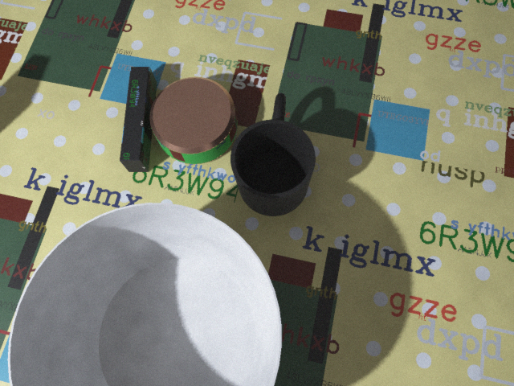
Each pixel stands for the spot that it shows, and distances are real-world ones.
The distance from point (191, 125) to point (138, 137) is 0.053 meters.
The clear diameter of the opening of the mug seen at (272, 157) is 0.067 meters.
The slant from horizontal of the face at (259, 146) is 88 degrees.
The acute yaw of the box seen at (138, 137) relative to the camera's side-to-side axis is 89 degrees.
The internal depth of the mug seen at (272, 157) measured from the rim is 0.059 meters.
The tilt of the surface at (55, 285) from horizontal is 86 degrees.
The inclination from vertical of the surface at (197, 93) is 90 degrees.
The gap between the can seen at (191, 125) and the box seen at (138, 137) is 0.005 meters.
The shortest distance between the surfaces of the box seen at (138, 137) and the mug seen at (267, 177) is 0.092 meters.
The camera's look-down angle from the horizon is 71 degrees.
